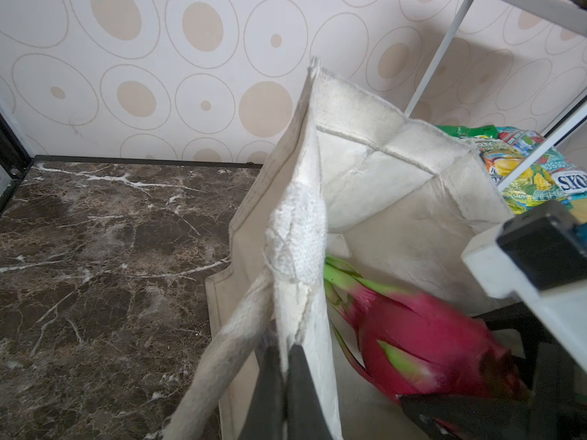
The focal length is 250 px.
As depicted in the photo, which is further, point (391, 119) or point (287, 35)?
point (287, 35)

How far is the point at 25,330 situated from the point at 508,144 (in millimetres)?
685

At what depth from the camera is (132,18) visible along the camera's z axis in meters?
0.331

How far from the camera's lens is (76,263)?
0.318 metres

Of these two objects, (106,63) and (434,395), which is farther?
(106,63)

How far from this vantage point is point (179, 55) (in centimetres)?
37.6

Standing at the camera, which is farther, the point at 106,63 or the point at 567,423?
the point at 106,63

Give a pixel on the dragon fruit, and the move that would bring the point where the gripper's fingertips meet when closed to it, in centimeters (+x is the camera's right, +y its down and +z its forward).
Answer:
(429, 343), offset (9.9, 2.9, 8.1)

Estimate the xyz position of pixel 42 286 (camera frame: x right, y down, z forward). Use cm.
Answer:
(-31.4, 7.7, 29.2)

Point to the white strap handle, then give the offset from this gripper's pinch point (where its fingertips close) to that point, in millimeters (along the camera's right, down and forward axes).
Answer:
[224,354], offset (-19, -9, -11)

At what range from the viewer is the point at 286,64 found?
0.425 metres

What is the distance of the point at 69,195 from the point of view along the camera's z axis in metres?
0.374

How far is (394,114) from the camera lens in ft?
0.523

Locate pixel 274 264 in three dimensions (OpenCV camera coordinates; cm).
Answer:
(-0.7, 1.5, 8.9)

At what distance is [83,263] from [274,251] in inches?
14.29

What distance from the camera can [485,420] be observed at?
13.1 centimetres

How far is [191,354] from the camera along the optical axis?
289 millimetres

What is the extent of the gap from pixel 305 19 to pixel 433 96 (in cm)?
32.8

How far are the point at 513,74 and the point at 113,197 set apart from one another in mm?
812
